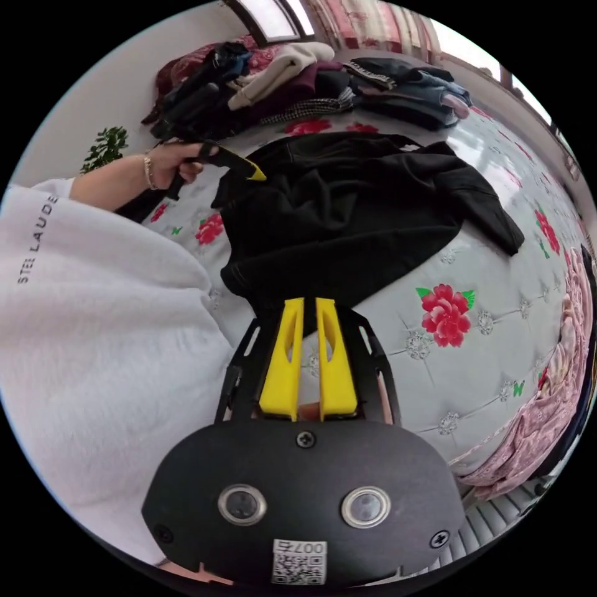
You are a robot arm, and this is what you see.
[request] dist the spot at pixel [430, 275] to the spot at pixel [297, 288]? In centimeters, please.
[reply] Approx. 18.4 cm
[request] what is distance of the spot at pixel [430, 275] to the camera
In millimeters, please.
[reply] Approx. 197 mm
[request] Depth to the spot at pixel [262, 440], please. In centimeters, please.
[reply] Approx. 4.4 cm
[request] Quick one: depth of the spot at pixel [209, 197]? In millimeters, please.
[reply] Approx. 367 mm
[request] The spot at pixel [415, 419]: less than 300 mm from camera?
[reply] Yes
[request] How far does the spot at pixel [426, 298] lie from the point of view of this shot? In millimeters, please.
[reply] Approx. 192 mm
